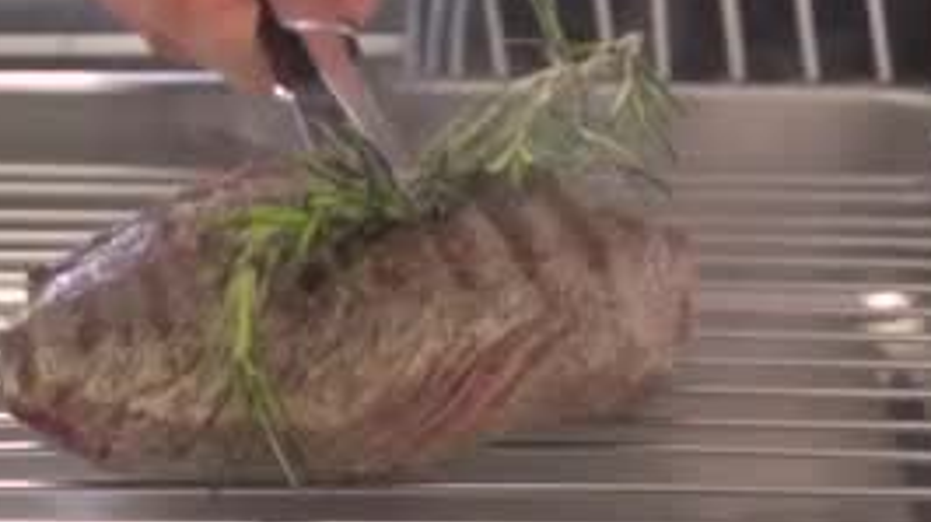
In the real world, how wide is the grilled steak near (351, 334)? 85 millimeters
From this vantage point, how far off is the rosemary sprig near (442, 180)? 1026 millimeters
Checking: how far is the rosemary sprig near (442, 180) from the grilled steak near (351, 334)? 74 millimeters
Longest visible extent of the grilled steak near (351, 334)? 185 millimeters
